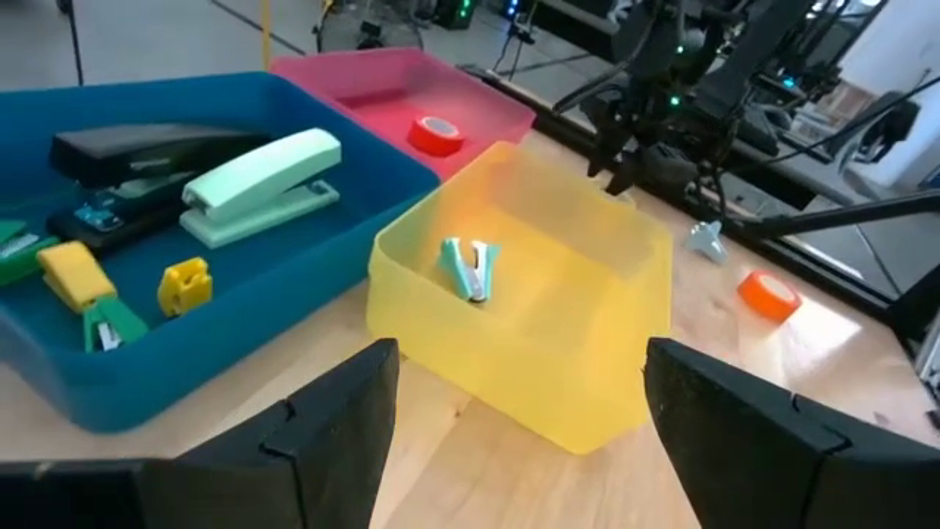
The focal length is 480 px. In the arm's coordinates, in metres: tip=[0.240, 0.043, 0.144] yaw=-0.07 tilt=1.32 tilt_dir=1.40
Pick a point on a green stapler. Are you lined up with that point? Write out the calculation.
Green stapler: pixel (265, 185)
Going straight down, the gripper lands: below the picture
Error right in the picture ≈ -0.119 m
Error up in the picture ≈ 0.216 m
Picture right, in the arm's axes = (cos(yaw), sin(yaw)) = (cos(-0.07), sin(-0.07)) = (0.998, -0.070)
Picture up, in the arm's axes = (-sin(yaw), cos(yaw)) = (0.070, 0.998)
Move = error right * picture right + error up * picture up = -0.119 * (0.998, -0.070) + 0.216 * (0.070, 0.998) = (-0.104, 0.224) m
New position = tip + move = (0.240, 0.043) + (-0.104, 0.224) = (0.136, 0.267) m
Distance to move = sqrt((-0.104)^2 + 0.224^2) = 0.247 m
Lined up (within 0.02 m)? 0.247 >= 0.02, so no
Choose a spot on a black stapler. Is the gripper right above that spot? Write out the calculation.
Black stapler: pixel (132, 152)
Going straight down, the gripper lands: below the picture
Error right in the picture ≈ -0.183 m
Error up in the picture ≈ 0.181 m
Picture right, in the arm's axes = (cos(yaw), sin(yaw)) = (cos(-0.07), sin(-0.07)) = (0.998, -0.070)
Picture up, in the arm's axes = (-sin(yaw), cos(yaw)) = (0.070, 0.998)
Move = error right * picture right + error up * picture up = -0.183 * (0.998, -0.070) + 0.181 * (0.070, 0.998) = (-0.170, 0.193) m
New position = tip + move = (0.240, 0.043) + (-0.170, 0.193) = (0.070, 0.236) m
Distance to move = sqrt((-0.170)^2 + 0.193^2) = 0.257 m
Lined up (within 0.02 m)? 0.257 >= 0.02, so no
